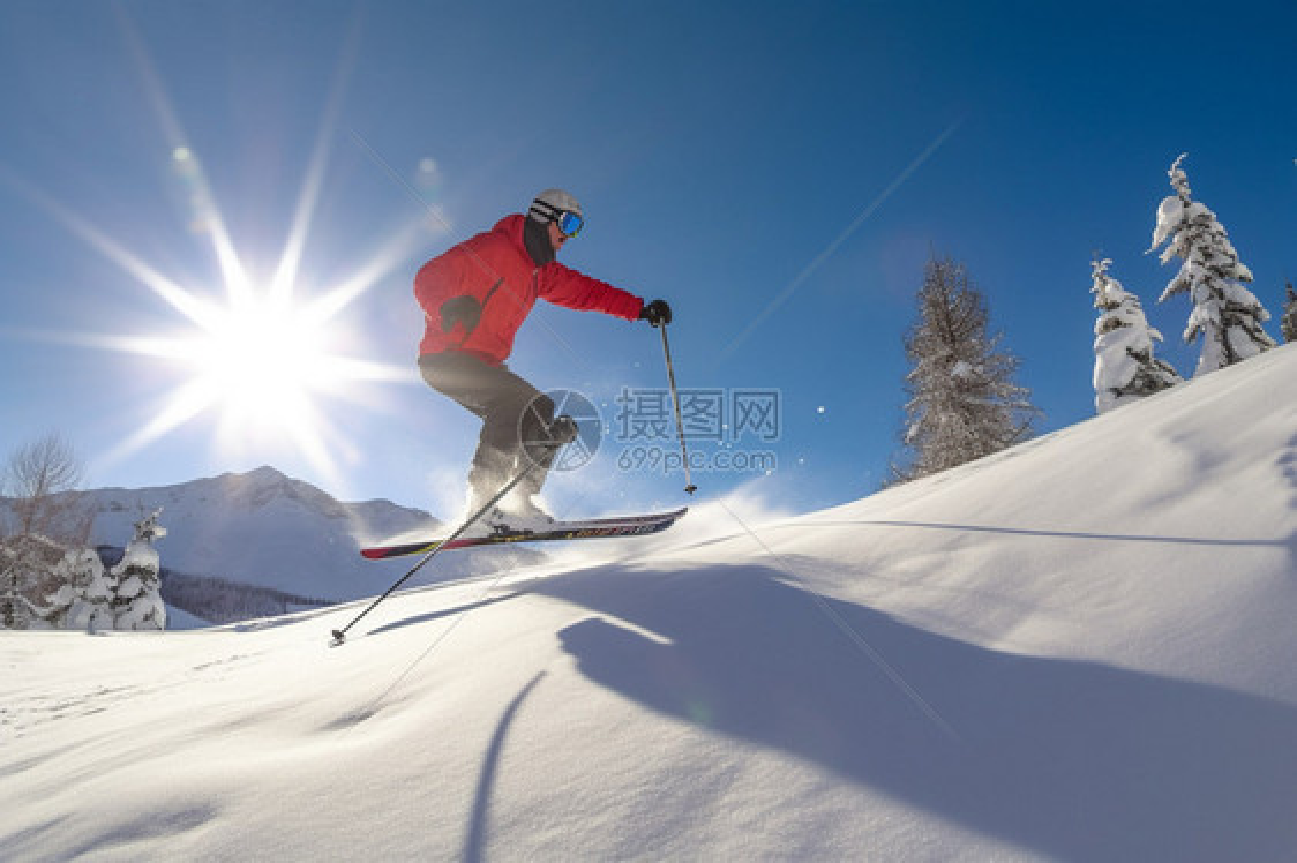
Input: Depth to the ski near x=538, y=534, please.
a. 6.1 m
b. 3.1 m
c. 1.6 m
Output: b.
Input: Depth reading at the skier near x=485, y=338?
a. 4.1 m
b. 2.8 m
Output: b.
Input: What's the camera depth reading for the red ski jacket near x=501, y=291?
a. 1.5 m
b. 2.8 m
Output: b.
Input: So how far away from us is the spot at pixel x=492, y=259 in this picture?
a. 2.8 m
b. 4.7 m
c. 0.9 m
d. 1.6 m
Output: a.
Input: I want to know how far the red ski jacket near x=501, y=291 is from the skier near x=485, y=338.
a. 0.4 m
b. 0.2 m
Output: b.
